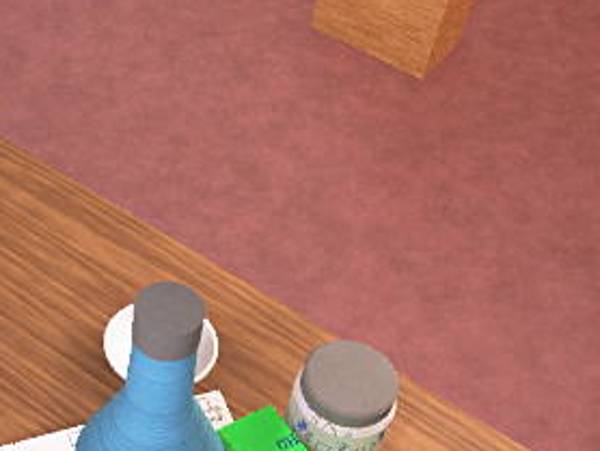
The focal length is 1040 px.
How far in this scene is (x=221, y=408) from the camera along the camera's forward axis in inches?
28.08

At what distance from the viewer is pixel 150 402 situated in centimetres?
44.8

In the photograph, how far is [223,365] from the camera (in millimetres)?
788

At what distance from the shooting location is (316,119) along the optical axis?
2.379 m

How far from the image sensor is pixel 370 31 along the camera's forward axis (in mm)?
2547

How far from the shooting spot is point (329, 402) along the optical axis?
63.8 cm

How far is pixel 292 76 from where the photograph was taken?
8.131 ft
